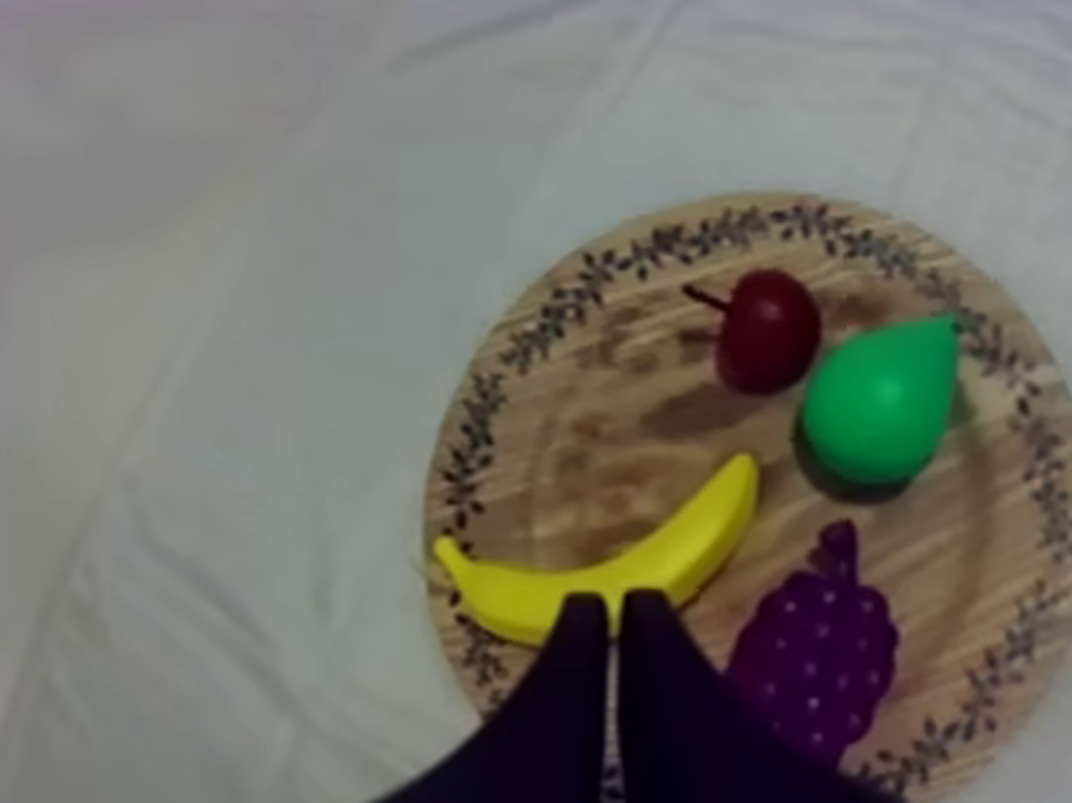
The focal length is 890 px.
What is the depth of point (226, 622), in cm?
48.7
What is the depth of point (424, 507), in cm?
45.7
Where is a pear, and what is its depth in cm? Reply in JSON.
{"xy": [882, 401], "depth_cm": 36.1}
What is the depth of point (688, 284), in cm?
45.7
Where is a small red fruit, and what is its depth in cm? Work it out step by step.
Pixel: (764, 330)
Endpoints: (746, 274), (777, 390)
Apparent size = sqrt((777 - 746)^2 + (390 - 274)^2) = 120 px
Physical size ≈ 5.8 cm
Depth = focal length * physical size / apparent size = 890 * 5.8 / 120 = 43.0 cm
